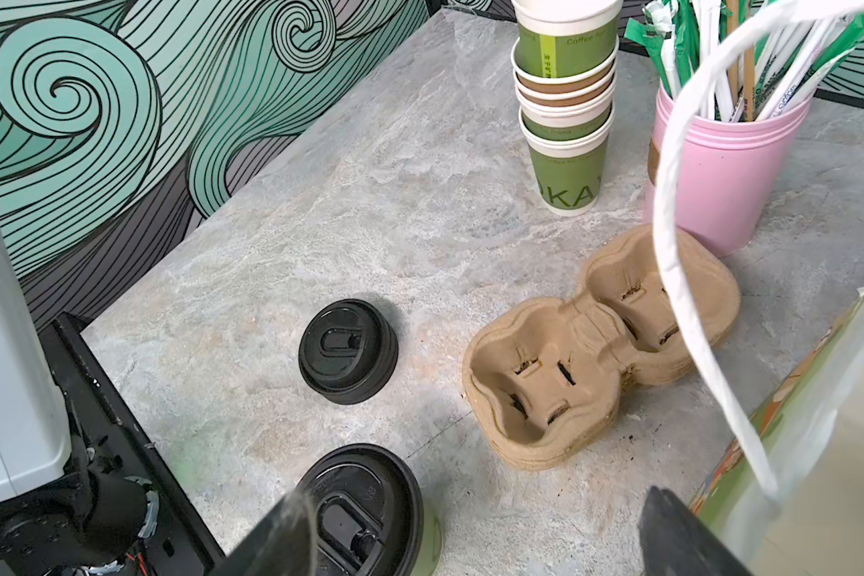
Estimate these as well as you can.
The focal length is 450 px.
Would sliding the black sip lid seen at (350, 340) rightward in the image start closing the horizontal gap to the cup?

Yes

If the wrist camera were aimed at the cup, which way should it pan to aim at the black sip lid, right or left?

Left

If this photo were turned upside down, which would then appear higher in it: the black sip lid or the cup?

The black sip lid

